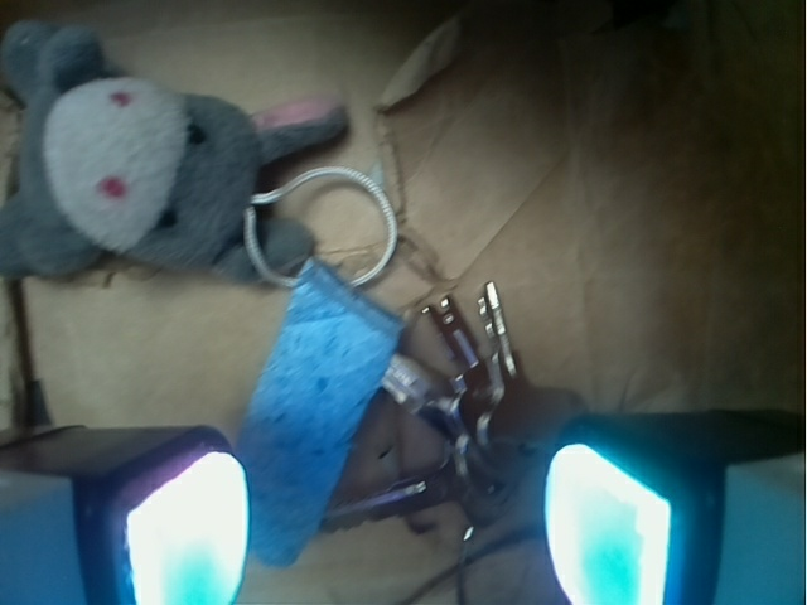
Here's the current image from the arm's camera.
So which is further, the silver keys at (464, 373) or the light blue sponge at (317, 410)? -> The silver keys is further away.
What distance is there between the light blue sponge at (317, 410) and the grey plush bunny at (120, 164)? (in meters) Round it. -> Straight line: 0.06 m.
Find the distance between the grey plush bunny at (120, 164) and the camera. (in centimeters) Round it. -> Estimated at 7 cm.
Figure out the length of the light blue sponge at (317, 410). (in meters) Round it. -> close to 0.07 m
